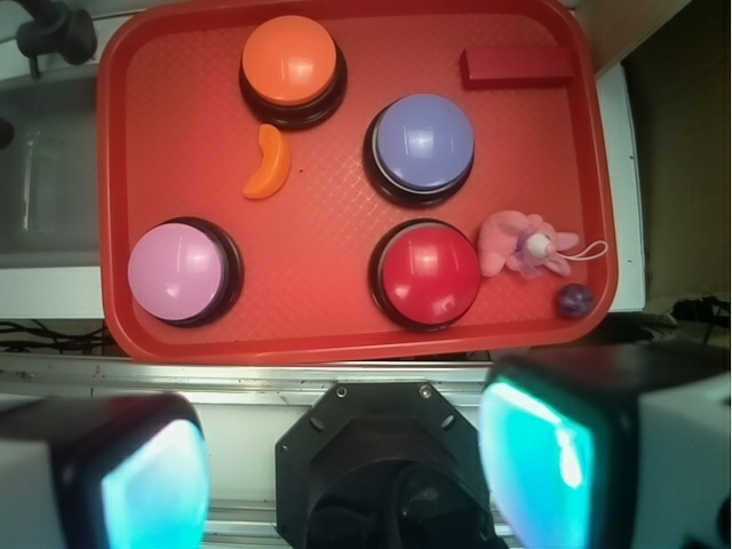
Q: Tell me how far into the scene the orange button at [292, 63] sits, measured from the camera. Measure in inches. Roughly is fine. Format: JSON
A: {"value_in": 11}
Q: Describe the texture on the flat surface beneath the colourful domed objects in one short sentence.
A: It has a fine, raised crisscross texture.
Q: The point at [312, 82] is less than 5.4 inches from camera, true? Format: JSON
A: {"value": false}
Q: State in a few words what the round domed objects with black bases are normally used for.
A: Being pressed as buttons
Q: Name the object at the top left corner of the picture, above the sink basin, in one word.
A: Faucet
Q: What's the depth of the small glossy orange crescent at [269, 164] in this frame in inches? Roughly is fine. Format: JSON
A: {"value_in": 11}
